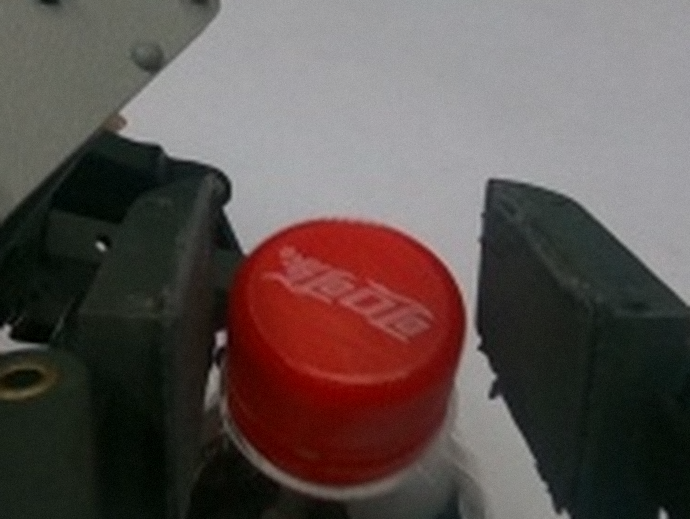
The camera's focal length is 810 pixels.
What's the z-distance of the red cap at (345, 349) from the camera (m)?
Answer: 0.086 meters
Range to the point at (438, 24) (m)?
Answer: 0.458 meters
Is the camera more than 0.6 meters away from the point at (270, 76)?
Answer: no
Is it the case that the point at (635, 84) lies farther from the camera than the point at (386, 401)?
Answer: yes
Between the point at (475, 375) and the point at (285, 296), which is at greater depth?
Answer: the point at (475, 375)
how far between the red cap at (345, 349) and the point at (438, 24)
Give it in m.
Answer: 0.403 meters
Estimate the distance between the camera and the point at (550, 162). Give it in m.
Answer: 0.393 meters
